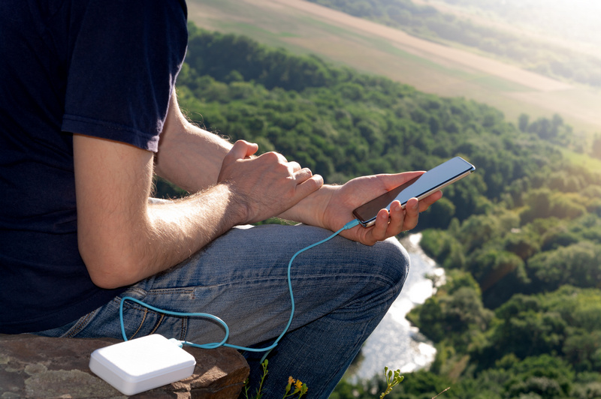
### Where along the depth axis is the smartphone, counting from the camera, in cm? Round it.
approximately 108cm

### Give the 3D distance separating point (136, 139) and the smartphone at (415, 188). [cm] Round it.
approximately 43cm

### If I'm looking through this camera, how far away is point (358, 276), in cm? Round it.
approximately 100cm

